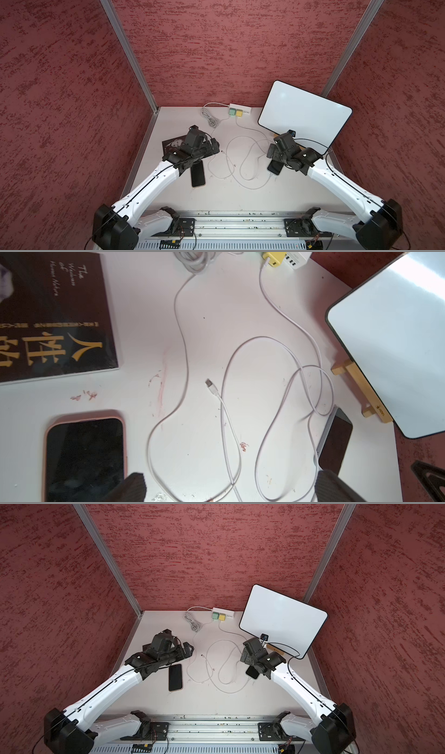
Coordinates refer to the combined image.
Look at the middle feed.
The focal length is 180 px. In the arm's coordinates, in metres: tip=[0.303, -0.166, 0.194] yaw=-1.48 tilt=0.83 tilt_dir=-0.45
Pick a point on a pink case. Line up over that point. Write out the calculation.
Pink case: pixel (84, 468)
Spot straight below the gripper: (166, 442)
Error right in the picture ~ -0.088 m
Error up in the picture ~ -0.022 m
Picture right, in the arm's axes = (cos(yaw), sin(yaw)) = (cos(-1.48), sin(-1.48)) = (0.091, -0.996)
Picture up, in the arm's axes = (-sin(yaw), cos(yaw)) = (0.996, 0.091)
Move = error right * picture right + error up * picture up = -0.088 * (0.091, -0.996) + (-0.022) * (0.996, 0.091) = (-0.030, 0.086) m
Target = tip + move = (0.303, -0.166) + (-0.030, 0.086) = (0.273, -0.080) m
Distance to move = sqrt((-0.030)**2 + 0.086**2) = 0.091 m
Lined up before moving (within 0.02 m)? 0.091 >= 0.02, so no
